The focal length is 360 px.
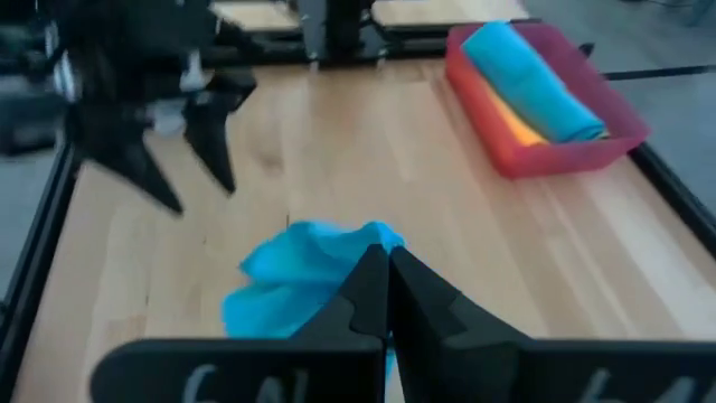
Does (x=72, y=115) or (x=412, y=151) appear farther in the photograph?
(x=412, y=151)

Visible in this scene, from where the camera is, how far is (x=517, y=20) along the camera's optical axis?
0.68 metres

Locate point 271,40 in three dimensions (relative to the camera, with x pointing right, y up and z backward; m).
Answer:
(-0.133, 0.250, -0.562)

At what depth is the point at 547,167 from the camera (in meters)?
0.46

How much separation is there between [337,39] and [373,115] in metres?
0.14

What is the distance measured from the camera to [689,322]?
1.222ft

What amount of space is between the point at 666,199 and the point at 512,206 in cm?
21.0

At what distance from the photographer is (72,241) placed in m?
0.37

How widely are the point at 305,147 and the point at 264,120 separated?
7.4 centimetres

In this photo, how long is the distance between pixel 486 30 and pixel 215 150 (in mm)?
405

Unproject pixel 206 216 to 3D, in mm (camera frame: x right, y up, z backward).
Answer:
(-166, -15, -400)

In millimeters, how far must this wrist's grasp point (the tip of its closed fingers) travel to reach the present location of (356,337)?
53

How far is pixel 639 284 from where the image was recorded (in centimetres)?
39.3

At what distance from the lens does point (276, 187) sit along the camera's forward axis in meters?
0.43

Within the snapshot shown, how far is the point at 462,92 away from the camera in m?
0.52

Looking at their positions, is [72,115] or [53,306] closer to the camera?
[72,115]

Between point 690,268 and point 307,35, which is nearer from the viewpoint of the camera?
point 690,268

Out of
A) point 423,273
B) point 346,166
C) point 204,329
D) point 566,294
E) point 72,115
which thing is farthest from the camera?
point 346,166

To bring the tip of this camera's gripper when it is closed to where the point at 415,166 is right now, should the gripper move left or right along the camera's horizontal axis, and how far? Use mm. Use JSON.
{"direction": "right", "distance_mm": 63}

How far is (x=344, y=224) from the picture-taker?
0.41 m

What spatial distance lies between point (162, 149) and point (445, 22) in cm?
51.9

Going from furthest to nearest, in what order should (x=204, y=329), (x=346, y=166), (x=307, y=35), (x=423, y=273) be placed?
(x=307, y=35) → (x=346, y=166) → (x=204, y=329) → (x=423, y=273)

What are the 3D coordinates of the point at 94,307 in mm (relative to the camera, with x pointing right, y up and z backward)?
(-245, -97, -336)

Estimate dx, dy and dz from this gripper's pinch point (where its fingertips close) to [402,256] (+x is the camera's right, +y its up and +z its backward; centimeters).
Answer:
(0.1, 0.5, 1.6)

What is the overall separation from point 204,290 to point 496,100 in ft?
1.36

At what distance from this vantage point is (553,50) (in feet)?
1.83

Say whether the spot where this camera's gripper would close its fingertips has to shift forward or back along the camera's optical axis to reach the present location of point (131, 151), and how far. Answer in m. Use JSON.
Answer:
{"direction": "forward", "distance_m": 0.138}
